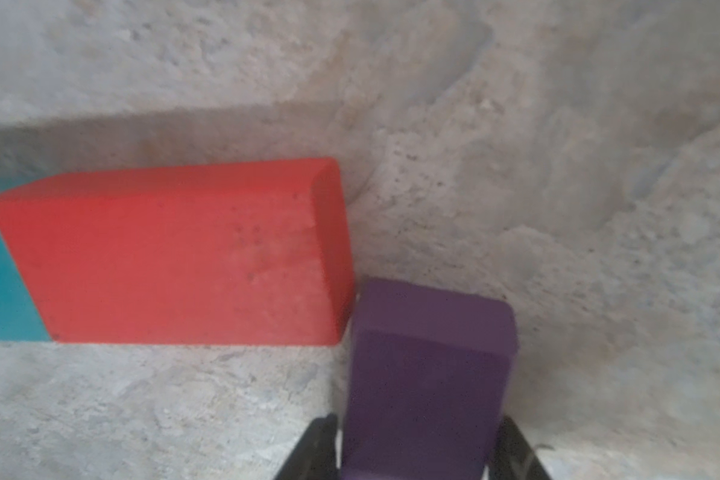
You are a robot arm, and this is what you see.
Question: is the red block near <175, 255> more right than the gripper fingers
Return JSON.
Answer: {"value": false}

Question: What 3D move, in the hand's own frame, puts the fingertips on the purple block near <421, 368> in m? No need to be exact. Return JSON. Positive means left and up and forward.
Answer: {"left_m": 0.00, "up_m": 0.03, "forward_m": -0.01}

